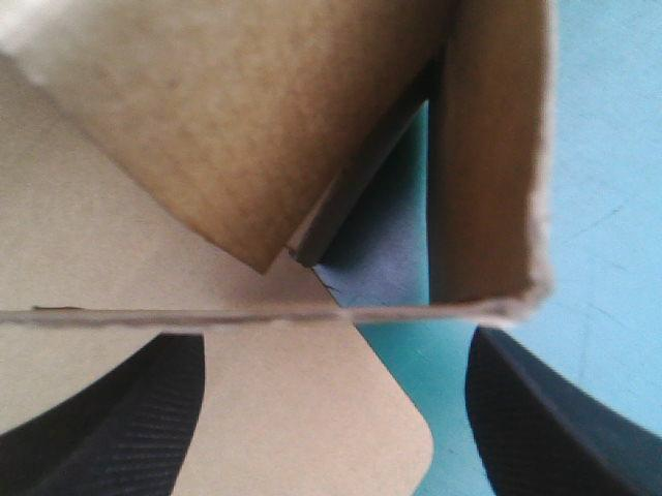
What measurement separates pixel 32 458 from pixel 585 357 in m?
0.221

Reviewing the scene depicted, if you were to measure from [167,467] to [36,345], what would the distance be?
8.00 inches

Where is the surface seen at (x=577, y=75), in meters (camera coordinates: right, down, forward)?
(0.117, -0.070, 0.244)

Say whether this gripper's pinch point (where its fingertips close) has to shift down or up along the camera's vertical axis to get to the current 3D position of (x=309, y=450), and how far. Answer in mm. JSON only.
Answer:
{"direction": "down", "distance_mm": 70}

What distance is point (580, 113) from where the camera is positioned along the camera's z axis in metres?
0.241

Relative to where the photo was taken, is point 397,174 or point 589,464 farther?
point 397,174

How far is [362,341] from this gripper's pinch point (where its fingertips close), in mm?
118

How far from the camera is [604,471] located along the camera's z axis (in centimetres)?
6.6

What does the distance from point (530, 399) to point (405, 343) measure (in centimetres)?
14.8

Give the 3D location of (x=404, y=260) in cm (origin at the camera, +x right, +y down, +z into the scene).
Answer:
(3.5, 1.7, 24.1)

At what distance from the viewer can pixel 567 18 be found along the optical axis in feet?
0.817

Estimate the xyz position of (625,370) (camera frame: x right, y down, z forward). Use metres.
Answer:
(0.128, 0.063, 0.223)

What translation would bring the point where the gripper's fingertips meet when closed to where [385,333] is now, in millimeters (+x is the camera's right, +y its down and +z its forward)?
(24, 19, 115)

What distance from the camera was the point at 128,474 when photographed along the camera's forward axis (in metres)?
0.082

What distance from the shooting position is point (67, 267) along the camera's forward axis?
0.263 meters

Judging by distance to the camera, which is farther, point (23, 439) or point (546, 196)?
point (546, 196)

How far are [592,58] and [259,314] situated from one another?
0.656 ft

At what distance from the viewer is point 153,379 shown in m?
0.091

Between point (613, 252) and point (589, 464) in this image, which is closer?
point (589, 464)

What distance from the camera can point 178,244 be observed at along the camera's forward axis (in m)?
0.255

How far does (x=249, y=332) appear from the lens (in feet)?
0.799

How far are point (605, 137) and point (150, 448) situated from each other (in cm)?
23.1

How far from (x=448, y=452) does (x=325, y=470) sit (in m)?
0.055

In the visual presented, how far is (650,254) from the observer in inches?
9.00

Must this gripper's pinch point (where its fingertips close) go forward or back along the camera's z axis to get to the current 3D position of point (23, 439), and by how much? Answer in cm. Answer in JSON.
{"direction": "back", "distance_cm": 5.1}
